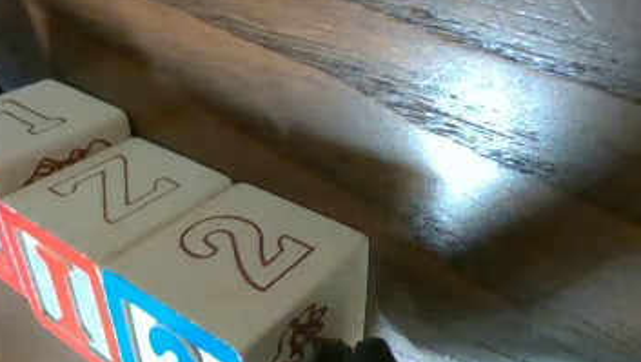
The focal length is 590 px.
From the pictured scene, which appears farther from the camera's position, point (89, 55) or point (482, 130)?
point (89, 55)

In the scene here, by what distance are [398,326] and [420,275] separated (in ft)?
0.042

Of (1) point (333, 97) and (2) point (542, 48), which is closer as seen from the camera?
(2) point (542, 48)

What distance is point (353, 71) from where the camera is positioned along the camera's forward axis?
0.266ft

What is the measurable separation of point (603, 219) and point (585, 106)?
0.56 inches

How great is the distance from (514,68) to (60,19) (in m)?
0.095

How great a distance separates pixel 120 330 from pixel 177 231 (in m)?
0.018

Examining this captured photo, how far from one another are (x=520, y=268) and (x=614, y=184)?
0.018 m

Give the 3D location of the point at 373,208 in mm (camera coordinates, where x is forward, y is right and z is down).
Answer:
(90, 8, 4)

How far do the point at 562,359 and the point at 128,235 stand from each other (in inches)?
2.64

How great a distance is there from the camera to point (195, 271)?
8.7 centimetres

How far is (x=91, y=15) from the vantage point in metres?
0.114

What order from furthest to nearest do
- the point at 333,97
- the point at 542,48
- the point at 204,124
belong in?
the point at 204,124
the point at 333,97
the point at 542,48

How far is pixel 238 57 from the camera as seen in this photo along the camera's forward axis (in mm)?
94

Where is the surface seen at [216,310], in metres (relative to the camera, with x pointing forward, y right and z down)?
(0.080, -0.014, 0.017)

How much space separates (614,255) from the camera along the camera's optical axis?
69 mm

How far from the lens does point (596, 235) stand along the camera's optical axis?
0.069 metres

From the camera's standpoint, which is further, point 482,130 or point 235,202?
point 235,202

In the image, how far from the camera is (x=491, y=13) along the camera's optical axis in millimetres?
65

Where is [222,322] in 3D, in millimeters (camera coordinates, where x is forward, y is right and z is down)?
(79, -13, 19)

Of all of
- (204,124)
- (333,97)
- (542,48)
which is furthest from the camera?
(204,124)

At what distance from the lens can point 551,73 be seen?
6.4 centimetres

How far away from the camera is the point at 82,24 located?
0.384 ft
